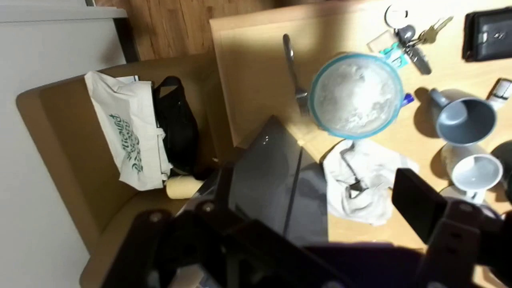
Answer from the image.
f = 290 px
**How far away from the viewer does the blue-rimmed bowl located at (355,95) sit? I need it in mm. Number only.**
534

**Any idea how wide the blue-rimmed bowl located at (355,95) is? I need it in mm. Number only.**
163

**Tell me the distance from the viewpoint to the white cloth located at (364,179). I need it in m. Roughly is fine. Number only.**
0.62

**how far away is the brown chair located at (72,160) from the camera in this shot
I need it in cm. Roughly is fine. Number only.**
101

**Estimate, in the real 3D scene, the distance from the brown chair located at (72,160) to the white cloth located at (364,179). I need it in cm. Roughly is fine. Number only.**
95

